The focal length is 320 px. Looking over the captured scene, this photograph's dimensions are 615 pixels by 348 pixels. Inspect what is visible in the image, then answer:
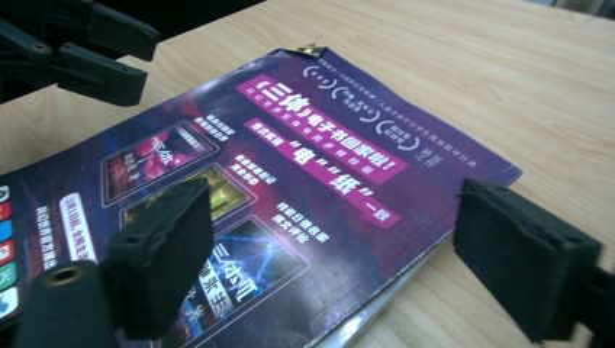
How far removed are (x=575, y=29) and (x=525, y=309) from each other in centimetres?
35.3

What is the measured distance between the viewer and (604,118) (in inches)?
8.61

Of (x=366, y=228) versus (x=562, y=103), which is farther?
(x=562, y=103)

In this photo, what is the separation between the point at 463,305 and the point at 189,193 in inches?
5.26

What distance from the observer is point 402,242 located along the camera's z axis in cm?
14.4

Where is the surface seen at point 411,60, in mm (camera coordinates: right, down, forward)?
(97, -105, 289)

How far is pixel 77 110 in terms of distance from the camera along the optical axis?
28.0cm

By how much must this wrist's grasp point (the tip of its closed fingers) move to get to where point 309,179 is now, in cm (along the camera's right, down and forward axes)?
(-0.7, -0.4, 6.2)

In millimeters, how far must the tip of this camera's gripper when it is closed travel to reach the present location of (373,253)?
47

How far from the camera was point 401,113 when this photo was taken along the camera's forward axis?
203 mm

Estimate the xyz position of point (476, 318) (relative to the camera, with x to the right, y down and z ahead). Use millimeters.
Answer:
(77, 66, 142)

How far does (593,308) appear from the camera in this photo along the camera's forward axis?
6.0 cm

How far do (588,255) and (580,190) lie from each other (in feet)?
0.528

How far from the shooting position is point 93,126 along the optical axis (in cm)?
26.2

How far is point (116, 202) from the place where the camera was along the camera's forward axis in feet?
0.558

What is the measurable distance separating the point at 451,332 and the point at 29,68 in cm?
23.6

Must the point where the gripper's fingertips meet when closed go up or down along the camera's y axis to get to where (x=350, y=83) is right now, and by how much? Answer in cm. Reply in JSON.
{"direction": "up", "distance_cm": 7.1}

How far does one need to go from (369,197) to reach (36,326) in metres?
0.136

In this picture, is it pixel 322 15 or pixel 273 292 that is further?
pixel 322 15

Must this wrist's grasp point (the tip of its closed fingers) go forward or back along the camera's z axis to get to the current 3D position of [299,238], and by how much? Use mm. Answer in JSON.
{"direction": "forward", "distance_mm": 38}

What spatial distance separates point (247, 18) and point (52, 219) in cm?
31.1

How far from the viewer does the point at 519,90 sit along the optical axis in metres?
0.247

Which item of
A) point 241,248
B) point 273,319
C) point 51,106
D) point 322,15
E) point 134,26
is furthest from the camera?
point 322,15

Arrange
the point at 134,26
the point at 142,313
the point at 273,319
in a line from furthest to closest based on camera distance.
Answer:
the point at 134,26, the point at 273,319, the point at 142,313

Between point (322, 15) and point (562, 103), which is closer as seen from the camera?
point (562, 103)

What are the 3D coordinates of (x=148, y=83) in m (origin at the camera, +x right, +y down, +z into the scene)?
(-0.152, -0.087, 0.303)

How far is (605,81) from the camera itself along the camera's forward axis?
24.4 centimetres
